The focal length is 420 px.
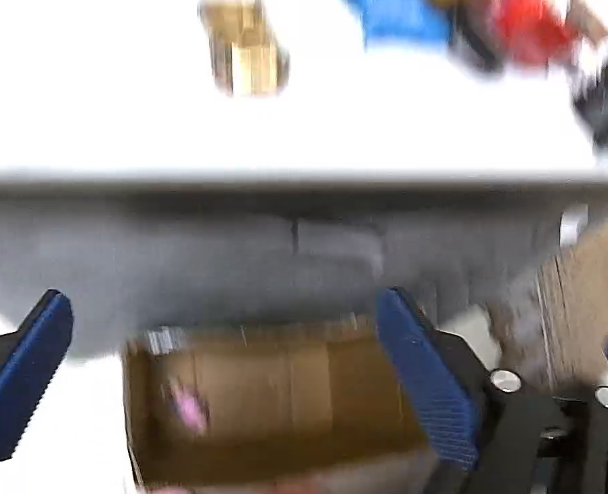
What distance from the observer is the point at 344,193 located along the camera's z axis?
0.622ft

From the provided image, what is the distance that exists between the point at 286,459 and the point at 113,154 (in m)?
0.563

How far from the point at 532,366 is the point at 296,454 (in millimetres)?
621

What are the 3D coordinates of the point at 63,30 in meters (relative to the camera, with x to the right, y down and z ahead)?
(-0.102, -0.092, 0.140)

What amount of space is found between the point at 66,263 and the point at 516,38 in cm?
32.3

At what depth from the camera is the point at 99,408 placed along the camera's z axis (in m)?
0.711

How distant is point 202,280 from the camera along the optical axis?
1.108 ft

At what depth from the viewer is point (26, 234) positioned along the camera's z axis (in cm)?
20.9

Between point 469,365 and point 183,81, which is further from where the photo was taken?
point 183,81

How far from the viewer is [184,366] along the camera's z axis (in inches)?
30.33

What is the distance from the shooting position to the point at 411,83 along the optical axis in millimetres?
187

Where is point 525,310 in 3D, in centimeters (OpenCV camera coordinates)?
(53.9, 16.8, 89.9)

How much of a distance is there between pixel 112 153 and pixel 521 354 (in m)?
1.035

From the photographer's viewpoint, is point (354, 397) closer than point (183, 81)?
No

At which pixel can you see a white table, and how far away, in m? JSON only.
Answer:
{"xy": [61, 70], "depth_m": 0.134}

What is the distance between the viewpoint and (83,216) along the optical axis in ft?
0.608

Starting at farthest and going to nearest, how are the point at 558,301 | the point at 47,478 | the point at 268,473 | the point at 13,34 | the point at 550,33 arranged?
the point at 558,301 → the point at 47,478 → the point at 268,473 → the point at 550,33 → the point at 13,34

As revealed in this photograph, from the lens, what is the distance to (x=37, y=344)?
81 mm
